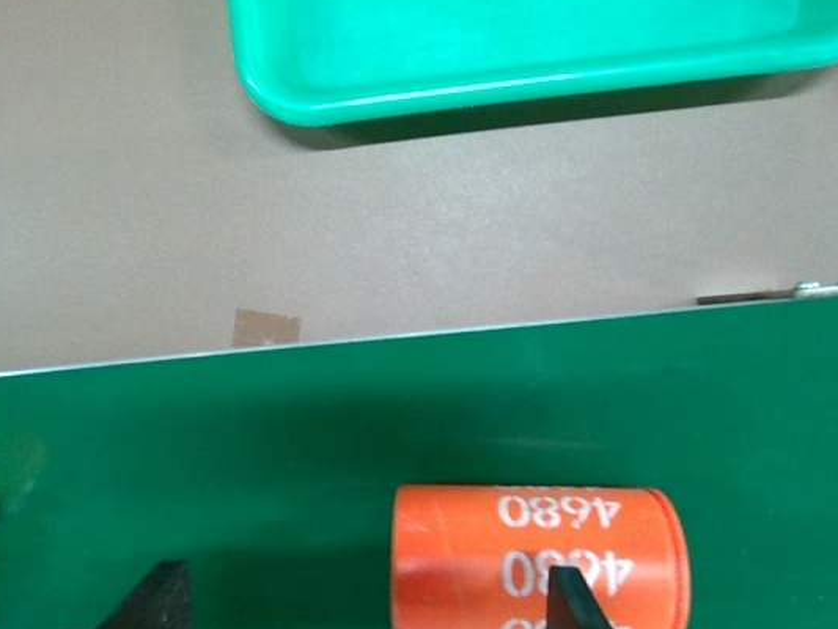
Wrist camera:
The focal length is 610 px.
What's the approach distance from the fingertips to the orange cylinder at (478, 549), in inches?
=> 0.3 in
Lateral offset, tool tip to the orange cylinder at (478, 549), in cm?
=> 2.9 cm right
